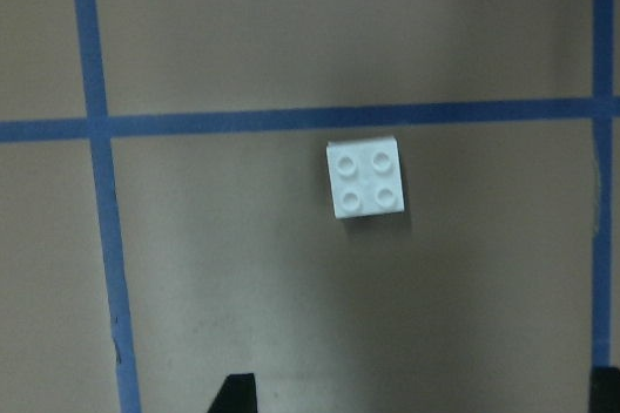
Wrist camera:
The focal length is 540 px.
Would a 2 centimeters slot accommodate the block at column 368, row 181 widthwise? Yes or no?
No.
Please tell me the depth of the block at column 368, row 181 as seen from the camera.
The camera is 24.3 centimeters from the block at column 368, row 181.
